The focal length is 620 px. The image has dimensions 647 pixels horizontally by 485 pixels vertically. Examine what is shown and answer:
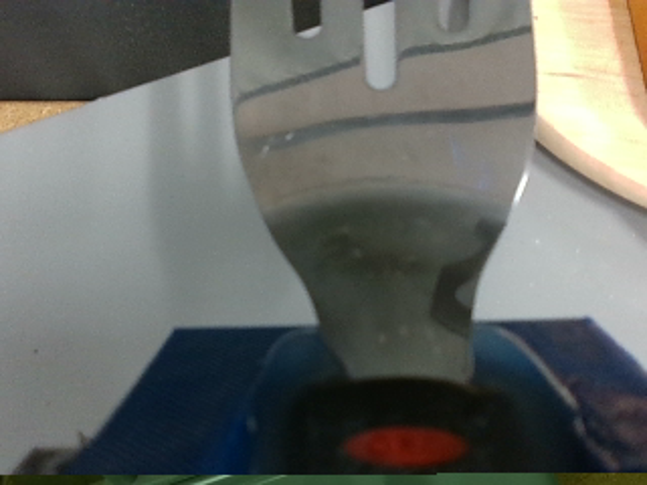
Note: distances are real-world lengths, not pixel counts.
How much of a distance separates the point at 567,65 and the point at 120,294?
0.124m

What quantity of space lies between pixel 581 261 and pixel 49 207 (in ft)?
0.438

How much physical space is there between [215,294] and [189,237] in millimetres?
16

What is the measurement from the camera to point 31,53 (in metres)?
0.393

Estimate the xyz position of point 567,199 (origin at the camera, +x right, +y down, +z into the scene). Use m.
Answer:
(0.061, -0.011, 0.162)

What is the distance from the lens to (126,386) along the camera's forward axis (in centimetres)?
14.0

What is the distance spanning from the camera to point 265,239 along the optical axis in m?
0.152

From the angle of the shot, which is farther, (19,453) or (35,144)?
(35,144)

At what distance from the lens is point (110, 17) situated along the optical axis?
37.4 centimetres

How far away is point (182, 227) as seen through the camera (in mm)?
153

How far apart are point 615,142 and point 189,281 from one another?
10.9 cm

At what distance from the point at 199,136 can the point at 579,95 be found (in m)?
0.097

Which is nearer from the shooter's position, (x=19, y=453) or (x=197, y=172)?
(x=19, y=453)

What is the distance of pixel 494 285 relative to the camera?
0.505 ft

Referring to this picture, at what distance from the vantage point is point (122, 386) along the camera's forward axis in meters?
0.140

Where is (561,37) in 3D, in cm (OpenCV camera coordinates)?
(5.9, -5.3, 16.1)

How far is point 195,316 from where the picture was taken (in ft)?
0.477

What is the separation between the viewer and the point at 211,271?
0.487 feet

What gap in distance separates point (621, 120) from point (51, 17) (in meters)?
0.338

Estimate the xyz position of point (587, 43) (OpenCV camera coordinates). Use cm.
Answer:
(6.5, -5.1, 16.0)
